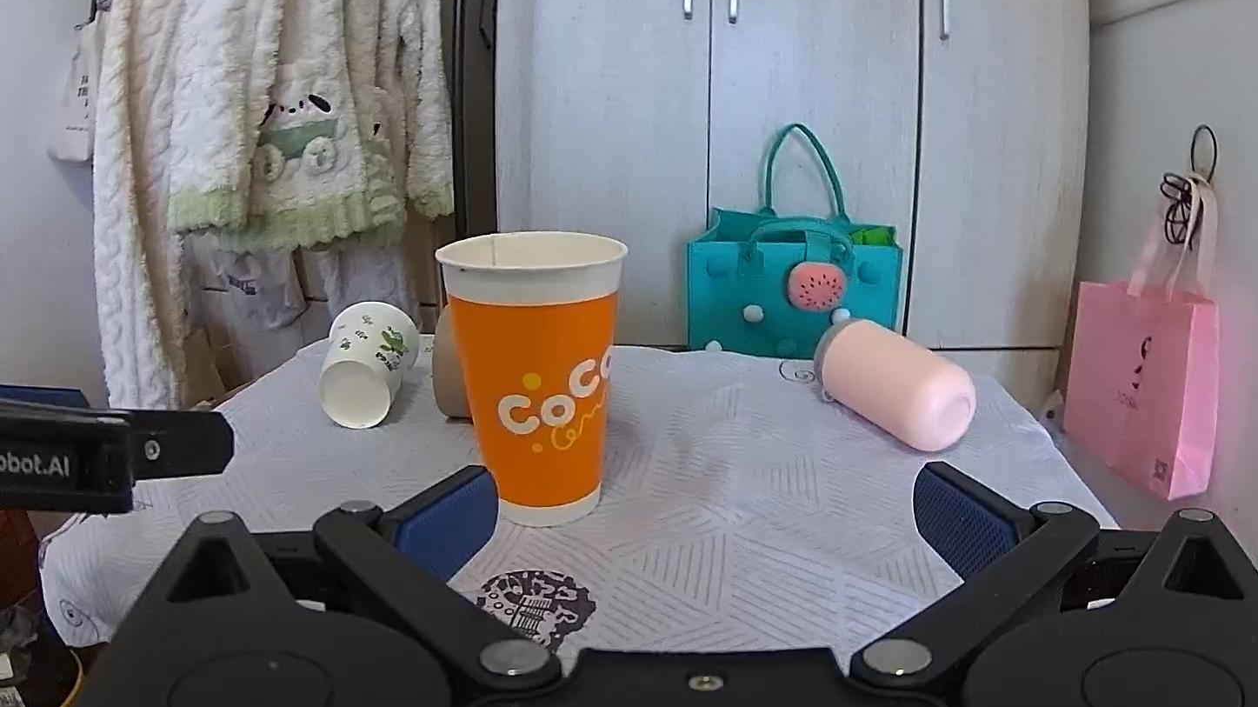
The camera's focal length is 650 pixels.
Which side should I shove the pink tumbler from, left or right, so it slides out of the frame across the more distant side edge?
right

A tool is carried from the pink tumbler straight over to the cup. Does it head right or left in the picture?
left

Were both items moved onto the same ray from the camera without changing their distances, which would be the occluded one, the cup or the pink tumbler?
the pink tumbler

